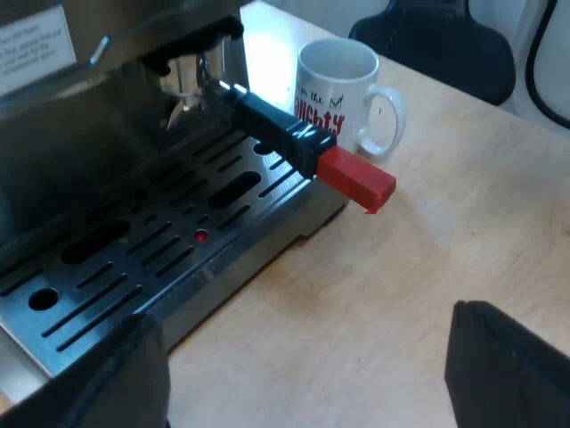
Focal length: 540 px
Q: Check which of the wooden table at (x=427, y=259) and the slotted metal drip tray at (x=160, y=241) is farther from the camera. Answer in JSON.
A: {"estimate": "wooden table"}
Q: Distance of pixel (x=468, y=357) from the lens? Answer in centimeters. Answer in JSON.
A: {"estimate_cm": 10.7}
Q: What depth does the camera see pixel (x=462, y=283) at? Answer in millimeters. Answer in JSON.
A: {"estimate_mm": 471}
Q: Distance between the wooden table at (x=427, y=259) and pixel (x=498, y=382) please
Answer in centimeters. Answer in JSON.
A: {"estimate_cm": 40.3}
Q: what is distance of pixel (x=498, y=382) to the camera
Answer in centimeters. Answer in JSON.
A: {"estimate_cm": 9.4}
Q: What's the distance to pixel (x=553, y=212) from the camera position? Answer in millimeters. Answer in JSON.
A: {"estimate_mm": 541}
